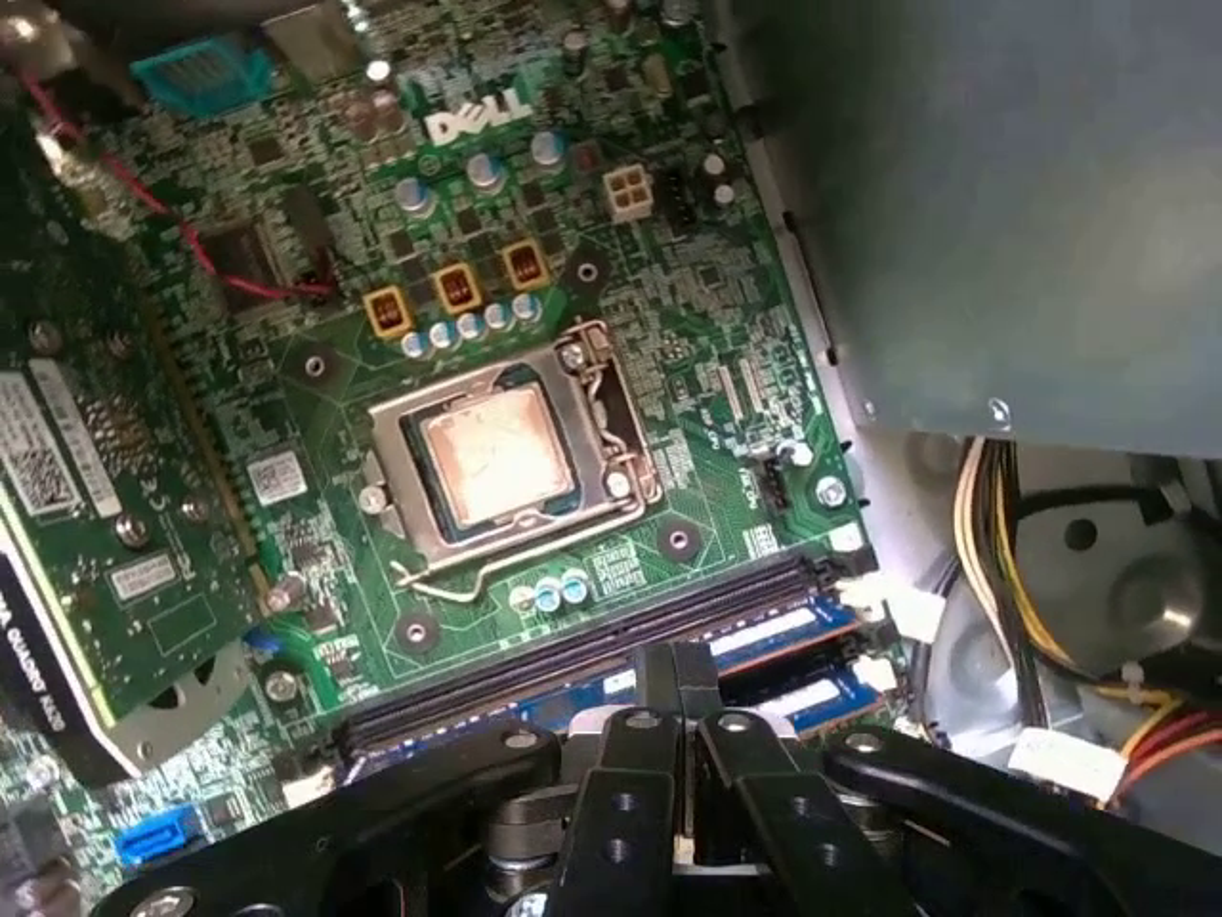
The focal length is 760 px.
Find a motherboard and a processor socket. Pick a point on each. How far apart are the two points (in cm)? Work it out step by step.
Motherboard: at (405, 392), depth ≈ 19.5 cm
Processor socket: at (516, 459), depth ≈ 19.5 cm
Gap across the image ≈ 3.4 cm
Depth gap = 19.5 − 19.5 = 0.0 cm
Total distance = √(gap across the image² + depth gap²) = √(3.4² + 0.0²) = 3.4 cm
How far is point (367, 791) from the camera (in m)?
0.10
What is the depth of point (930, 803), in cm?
9.9
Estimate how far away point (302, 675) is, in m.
0.20
